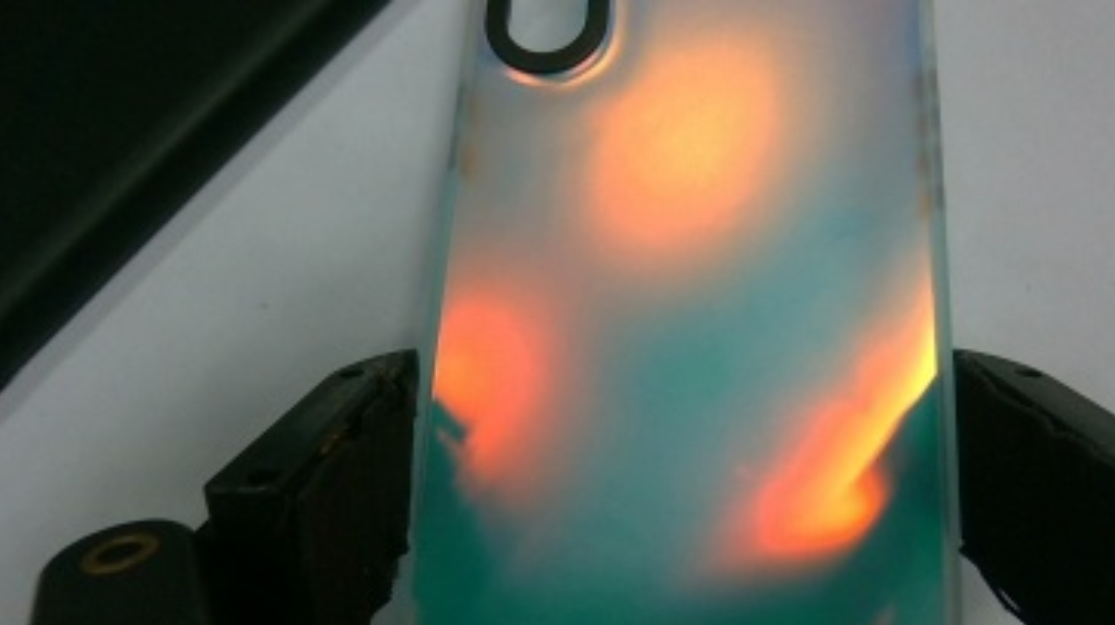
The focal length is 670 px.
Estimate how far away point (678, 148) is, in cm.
9.6
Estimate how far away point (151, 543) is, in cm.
6.1
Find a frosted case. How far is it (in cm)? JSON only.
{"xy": [681, 543], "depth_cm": 8.6}
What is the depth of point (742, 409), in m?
0.089
